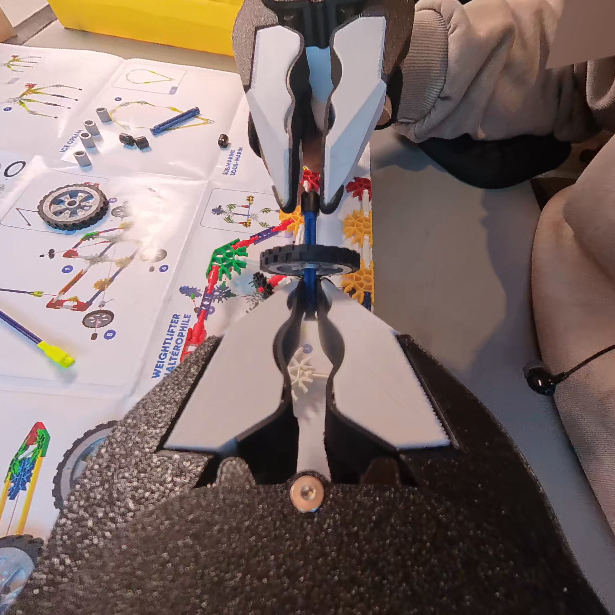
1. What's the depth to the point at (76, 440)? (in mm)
About 151 millimeters.
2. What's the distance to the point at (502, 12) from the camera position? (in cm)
About 22.7 centimeters.
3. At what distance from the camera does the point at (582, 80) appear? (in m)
About 0.253 meters.
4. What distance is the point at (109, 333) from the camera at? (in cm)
About 18.7 centimeters.
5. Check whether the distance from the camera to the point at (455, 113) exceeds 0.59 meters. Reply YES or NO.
NO.
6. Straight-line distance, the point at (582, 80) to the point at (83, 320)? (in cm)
About 44.8 centimeters.
